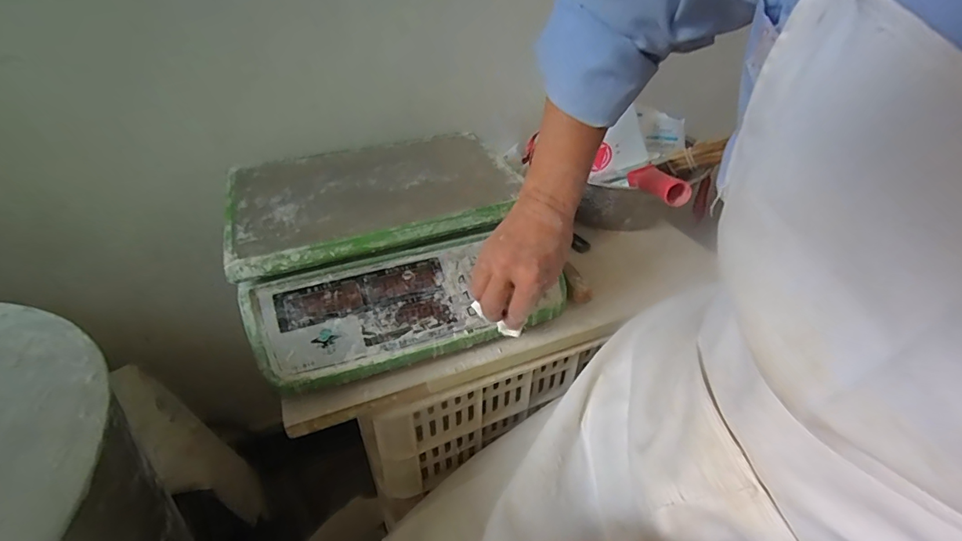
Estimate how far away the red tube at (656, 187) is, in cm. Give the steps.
Edges: (629, 172), (688, 201)
Real size: about 7.6 cm
Size in pixels = sqrt((688 - 629)^2 + (201 - 172)^2) = 66 px
Focal length: about 450 px
Depth = focal length * real size / size in pixels = 450 * 7.6 / 66 = 51.8 cm
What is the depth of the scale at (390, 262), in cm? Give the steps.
Edges: (228, 187), (520, 187)
Real size: about 33.0 cm
Size in pixels = 520 - 228 = 292 px
Depth = focal length * real size / size in pixels = 450 * 33.0 / 292 = 50.9 cm
